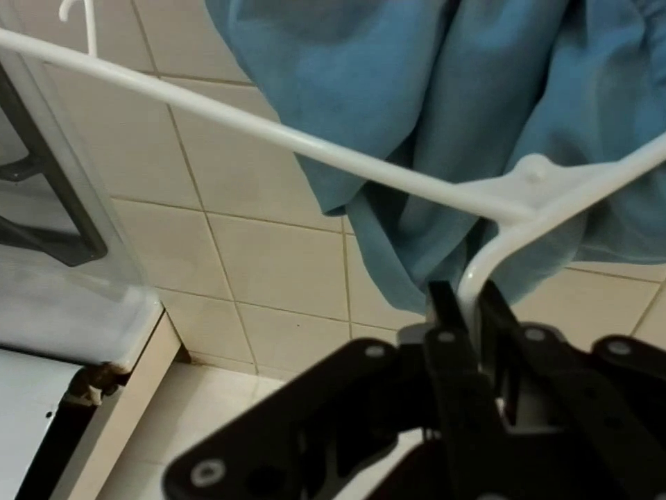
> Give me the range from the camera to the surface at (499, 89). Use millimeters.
Roughly 167 millimeters
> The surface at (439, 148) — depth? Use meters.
Roughly 0.185 meters
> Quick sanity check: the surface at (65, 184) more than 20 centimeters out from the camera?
Yes
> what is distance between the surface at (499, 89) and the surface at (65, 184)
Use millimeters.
Roughly 387 millimeters
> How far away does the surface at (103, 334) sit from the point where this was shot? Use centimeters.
Roughly 51.0 centimeters
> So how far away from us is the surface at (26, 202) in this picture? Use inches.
Roughly 18.7 inches
